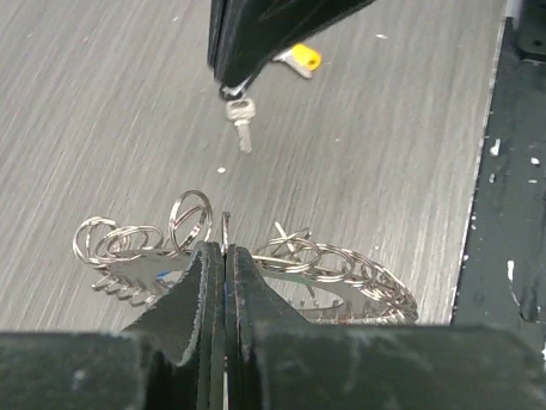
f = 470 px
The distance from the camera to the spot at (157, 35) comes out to 43.8 cm.
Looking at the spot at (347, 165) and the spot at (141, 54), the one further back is the spot at (141, 54).
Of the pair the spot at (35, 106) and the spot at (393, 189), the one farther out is the spot at (35, 106).
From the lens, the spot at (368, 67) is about 40.6 cm away.
